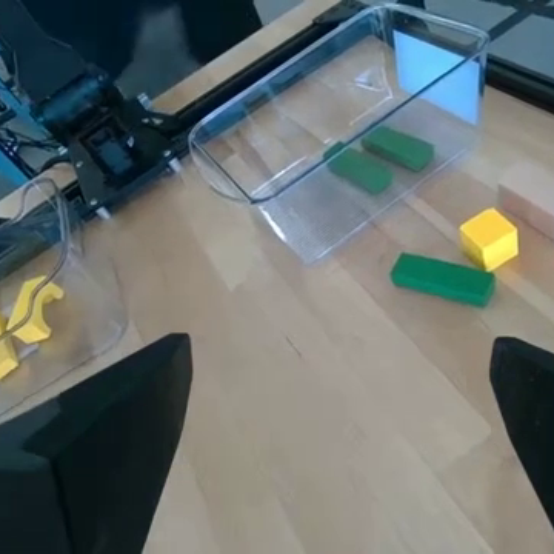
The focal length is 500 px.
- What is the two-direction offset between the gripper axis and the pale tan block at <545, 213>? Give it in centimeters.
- The gripper should go 17.6 centimeters right and 3.0 centimeters down.
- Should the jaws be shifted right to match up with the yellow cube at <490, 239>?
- yes
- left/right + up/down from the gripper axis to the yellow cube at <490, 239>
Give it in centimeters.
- The alignment correction needed for the yellow cube at <490, 239> in the gripper's frame is 13.5 centimeters right and 4.9 centimeters down.
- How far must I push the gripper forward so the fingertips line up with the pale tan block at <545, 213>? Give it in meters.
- Around 0.256 meters forward.
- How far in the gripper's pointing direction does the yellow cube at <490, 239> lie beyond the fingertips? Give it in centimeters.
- About 25.0 centimeters along the axis.
